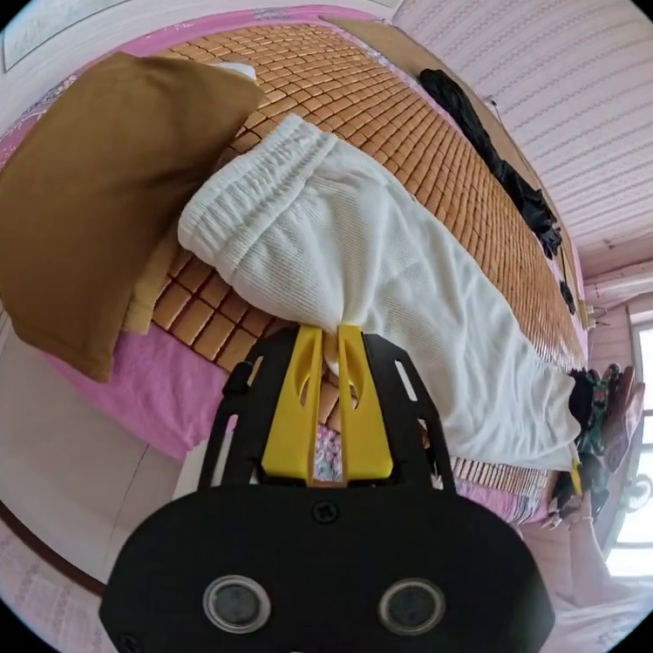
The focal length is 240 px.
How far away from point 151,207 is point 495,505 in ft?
2.67

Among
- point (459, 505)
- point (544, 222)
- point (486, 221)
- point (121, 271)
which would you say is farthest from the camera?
point (544, 222)

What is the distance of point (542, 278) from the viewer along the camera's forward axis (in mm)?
728

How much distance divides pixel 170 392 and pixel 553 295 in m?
1.28

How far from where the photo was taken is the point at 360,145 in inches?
14.10

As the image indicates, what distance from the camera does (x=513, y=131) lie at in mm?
1115

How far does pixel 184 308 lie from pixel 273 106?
0.34 metres

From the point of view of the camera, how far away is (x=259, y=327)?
23.8cm

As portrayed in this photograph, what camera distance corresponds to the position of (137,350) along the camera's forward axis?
0.19 metres

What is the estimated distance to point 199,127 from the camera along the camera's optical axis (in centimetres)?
17.9

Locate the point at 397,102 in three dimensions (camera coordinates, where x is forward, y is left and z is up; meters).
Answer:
(0.466, -0.183, 0.595)

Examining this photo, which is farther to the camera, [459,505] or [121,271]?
[121,271]

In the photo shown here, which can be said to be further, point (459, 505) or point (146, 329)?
point (146, 329)

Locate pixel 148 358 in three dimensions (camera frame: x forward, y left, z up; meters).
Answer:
(0.193, 0.165, -0.031)

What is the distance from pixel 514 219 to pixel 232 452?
1.03m

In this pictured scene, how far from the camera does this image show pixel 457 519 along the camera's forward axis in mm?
42

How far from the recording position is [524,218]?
0.74 meters

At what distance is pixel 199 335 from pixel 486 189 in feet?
2.77

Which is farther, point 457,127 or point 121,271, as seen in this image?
point 457,127

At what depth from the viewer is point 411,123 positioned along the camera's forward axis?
1.524 feet

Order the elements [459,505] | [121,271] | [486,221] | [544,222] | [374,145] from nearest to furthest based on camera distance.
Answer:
[459,505] < [121,271] < [374,145] < [486,221] < [544,222]

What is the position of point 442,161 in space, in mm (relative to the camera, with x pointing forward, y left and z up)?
(492, -292, 416)

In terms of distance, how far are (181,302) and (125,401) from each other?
11.3 centimetres
